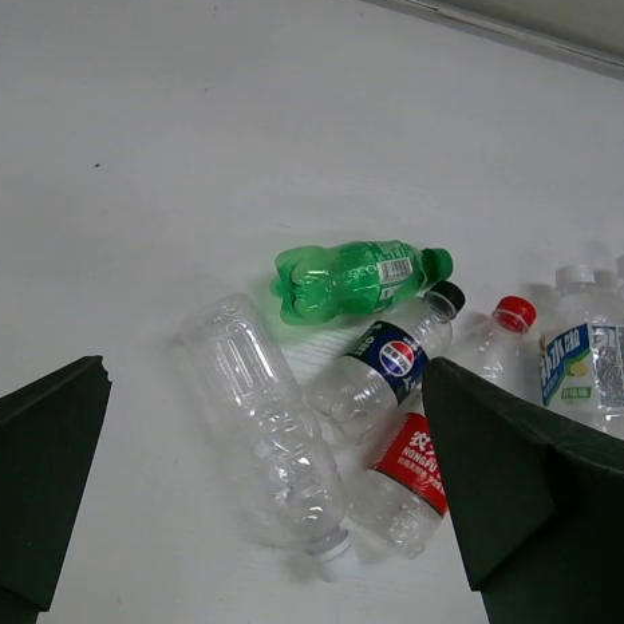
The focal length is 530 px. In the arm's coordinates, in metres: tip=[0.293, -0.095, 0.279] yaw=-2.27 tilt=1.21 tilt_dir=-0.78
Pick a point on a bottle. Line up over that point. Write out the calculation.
Bottle: pixel (277, 459)
Spot straight below the gripper: (207, 436)
Error right in the image ~ 0.054 m
Error up in the image ~ -0.017 m
Image right, in the arm's axes = (cos(yaw), sin(yaw)) = (cos(-2.27), sin(-2.27)) = (-0.644, -0.765)
Image up, in the arm's axes = (-sin(yaw), cos(yaw)) = (0.765, -0.644)
Move = error right * image right + error up * image up = 0.054 * (-0.644, -0.765) + (-0.017) * (0.765, -0.644) = (-0.048, -0.030) m
New position = tip + move = (0.293, -0.095) + (-0.048, -0.030) = (0.245, -0.125) m
Length of the move = sqrt((-0.048)**2 + (-0.030)**2) = 0.057 m
Already lined up (within 0.02 m)? 0.057 >= 0.02, so no
